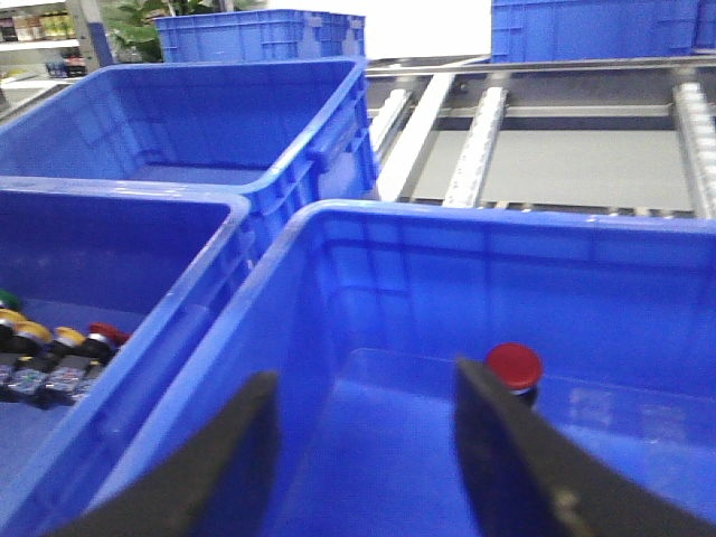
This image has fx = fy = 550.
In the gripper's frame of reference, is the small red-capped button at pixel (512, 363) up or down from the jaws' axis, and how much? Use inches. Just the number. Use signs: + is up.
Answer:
-5
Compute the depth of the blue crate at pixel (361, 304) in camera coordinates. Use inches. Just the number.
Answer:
19
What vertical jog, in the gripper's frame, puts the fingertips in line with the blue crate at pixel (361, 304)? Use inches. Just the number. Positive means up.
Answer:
-5
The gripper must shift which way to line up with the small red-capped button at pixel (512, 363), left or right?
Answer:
right
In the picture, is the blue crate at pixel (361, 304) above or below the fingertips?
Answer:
above
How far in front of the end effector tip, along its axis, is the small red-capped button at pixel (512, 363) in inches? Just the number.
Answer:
9
